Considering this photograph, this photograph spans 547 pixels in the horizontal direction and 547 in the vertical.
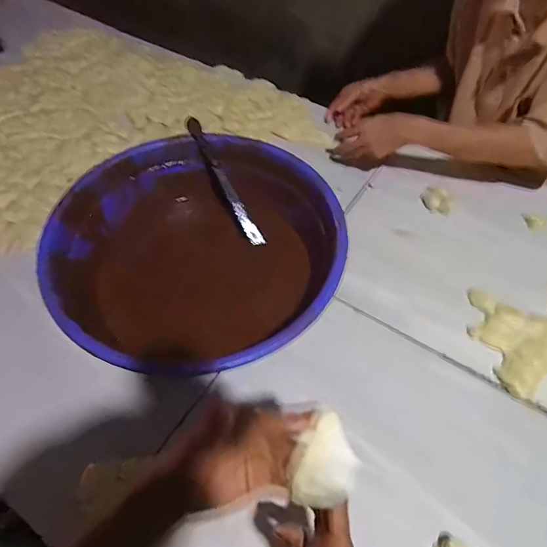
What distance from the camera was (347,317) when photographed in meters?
0.640

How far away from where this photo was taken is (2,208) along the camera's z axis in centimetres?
72.9

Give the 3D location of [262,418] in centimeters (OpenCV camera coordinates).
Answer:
(-1.0, 12.2, 32.1)

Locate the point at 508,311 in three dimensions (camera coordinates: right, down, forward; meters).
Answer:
(0.388, 0.062, 0.630)

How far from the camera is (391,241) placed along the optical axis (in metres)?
0.723

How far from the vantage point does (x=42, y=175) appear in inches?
30.06

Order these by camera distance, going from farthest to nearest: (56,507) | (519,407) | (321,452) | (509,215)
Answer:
(509,215) > (519,407) > (56,507) > (321,452)

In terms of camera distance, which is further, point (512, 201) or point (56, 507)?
point (512, 201)

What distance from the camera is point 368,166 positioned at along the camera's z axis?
33.47 inches

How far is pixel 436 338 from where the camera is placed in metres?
0.616

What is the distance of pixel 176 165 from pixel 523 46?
26.88 inches

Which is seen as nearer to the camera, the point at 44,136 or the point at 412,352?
the point at 412,352

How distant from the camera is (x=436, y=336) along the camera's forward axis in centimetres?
61.7

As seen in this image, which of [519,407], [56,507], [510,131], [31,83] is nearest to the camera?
[56,507]

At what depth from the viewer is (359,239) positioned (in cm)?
71.2

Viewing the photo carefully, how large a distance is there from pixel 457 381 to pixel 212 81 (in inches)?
35.27

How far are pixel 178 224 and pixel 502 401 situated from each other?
62.6cm

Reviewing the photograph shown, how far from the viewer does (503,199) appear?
81.5cm

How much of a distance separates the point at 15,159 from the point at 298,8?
1.017 metres

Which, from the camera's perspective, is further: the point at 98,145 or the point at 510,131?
the point at 98,145

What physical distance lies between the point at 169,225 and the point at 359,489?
1.789ft

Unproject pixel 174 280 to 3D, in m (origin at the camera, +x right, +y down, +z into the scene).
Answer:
(-0.206, 0.014, 0.793)

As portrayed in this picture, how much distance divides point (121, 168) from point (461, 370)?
2.055 feet
